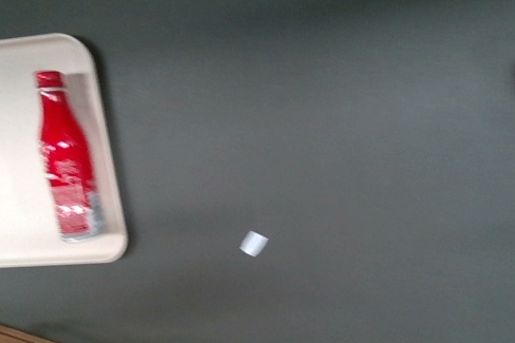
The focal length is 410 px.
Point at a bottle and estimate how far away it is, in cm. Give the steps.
Position in the image: (65, 148)
Endpoints: (46, 71), (85, 238)
Apparent size = √((85 − 46)² + (238 − 71)²) = 171 px
True size ≈ 19.2 cm
Depth = focal length × true size / apparent size = 410 × 19.2 / 171 = 46.0 cm
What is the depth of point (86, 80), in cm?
46.6
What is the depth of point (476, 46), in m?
0.419
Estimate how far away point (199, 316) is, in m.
0.537
